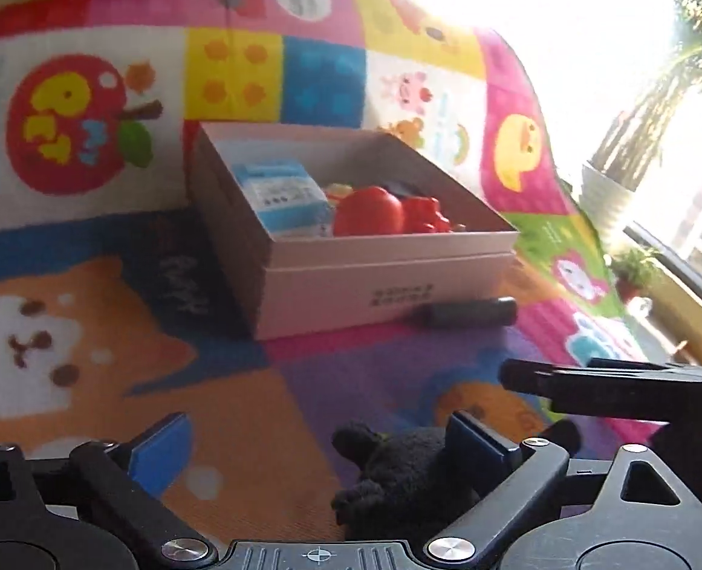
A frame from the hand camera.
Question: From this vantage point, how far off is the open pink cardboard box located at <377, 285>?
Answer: 27.3 cm

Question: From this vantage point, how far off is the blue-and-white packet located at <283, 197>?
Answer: 31.9 cm

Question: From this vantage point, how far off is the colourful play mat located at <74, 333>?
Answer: 22.4 cm

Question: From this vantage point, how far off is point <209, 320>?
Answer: 26.3 cm

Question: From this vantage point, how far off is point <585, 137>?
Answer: 172.0 cm

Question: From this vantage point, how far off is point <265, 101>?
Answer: 41.3 cm

